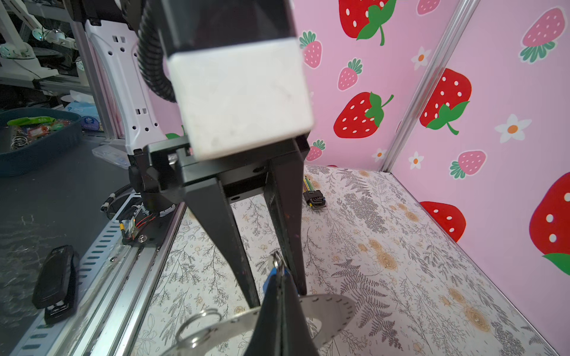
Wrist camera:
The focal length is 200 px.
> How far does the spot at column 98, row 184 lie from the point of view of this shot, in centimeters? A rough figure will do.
49 cm
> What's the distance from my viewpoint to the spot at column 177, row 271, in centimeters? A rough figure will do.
36 cm
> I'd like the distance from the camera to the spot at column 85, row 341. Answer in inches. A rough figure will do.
11 in
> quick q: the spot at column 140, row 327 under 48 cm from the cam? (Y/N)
Y
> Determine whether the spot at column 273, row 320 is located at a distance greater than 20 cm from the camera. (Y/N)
N
